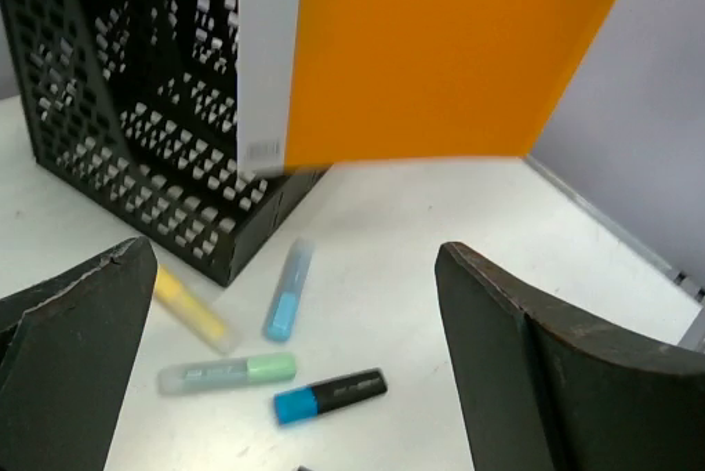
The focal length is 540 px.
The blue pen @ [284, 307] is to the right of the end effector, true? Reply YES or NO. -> NO
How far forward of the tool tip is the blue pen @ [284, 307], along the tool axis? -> I'd say 0.163 meters.
